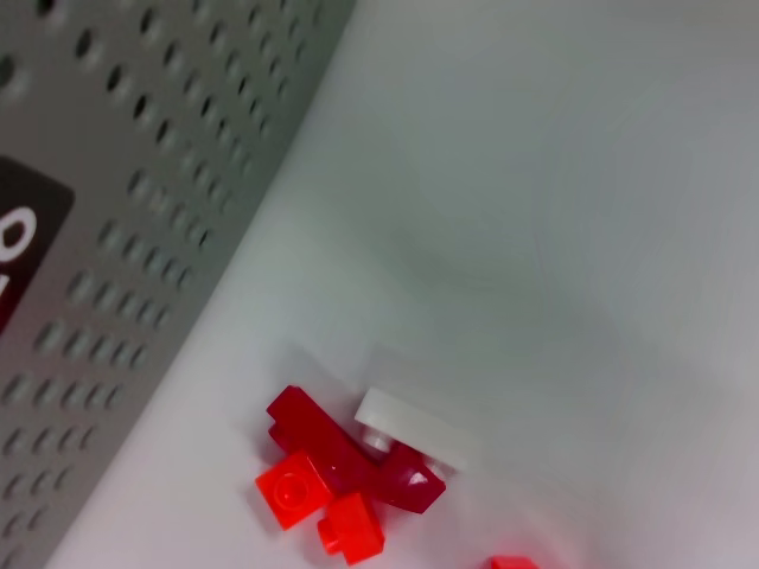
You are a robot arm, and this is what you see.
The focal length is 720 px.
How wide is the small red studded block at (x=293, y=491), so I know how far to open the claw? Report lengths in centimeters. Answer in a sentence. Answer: The small red studded block at (x=293, y=491) is approximately 1.5 centimeters in width.
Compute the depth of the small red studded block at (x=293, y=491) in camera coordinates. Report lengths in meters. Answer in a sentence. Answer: The camera is separated from the small red studded block at (x=293, y=491) by 0.184 meters.
